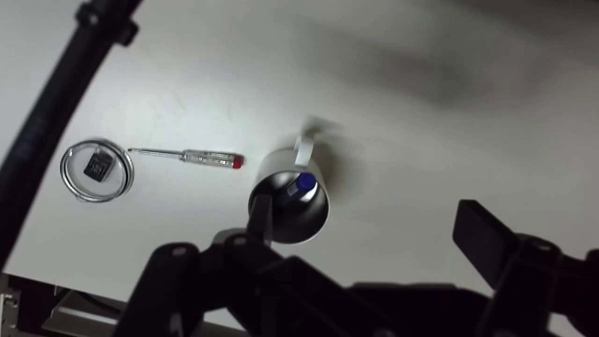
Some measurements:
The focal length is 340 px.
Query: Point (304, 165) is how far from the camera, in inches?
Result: 13.7
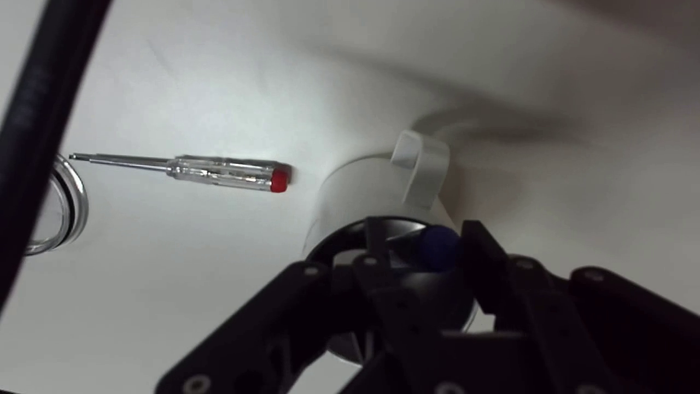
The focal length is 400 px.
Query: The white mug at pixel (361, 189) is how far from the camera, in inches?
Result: 8.2
